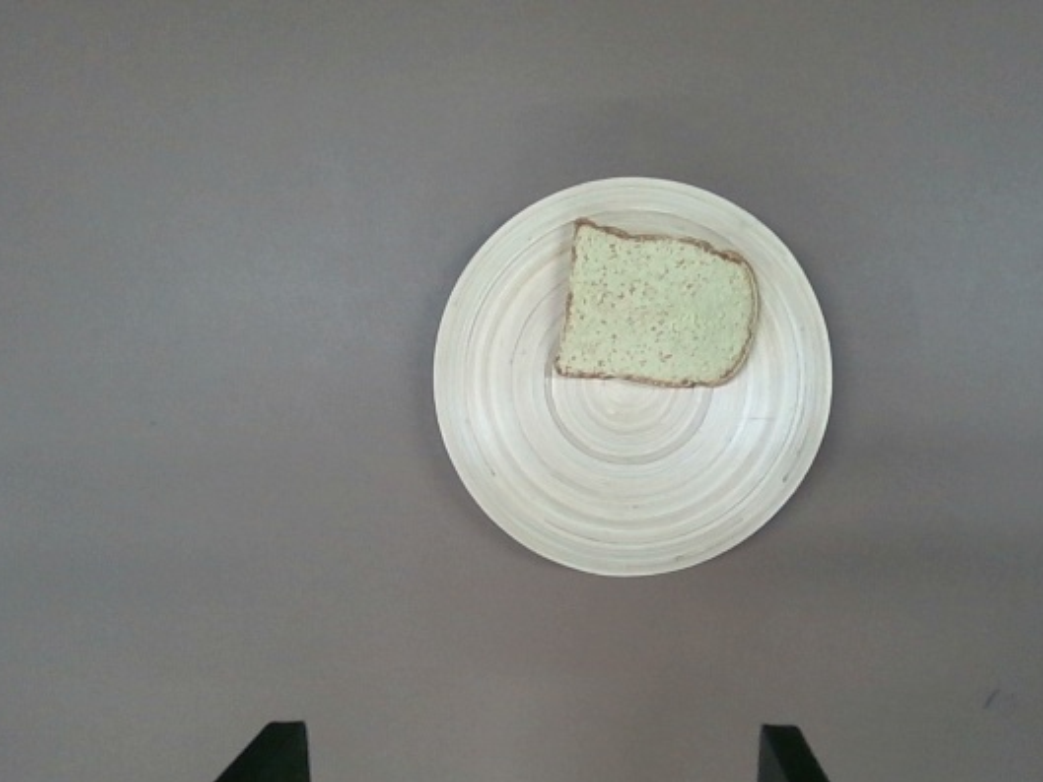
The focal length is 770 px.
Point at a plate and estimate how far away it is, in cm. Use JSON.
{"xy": [618, 477], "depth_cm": 62.1}
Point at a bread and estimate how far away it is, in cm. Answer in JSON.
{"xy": [661, 306], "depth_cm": 57.2}
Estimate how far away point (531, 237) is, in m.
0.57
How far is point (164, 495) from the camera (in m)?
0.66
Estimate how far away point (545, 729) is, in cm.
67.5
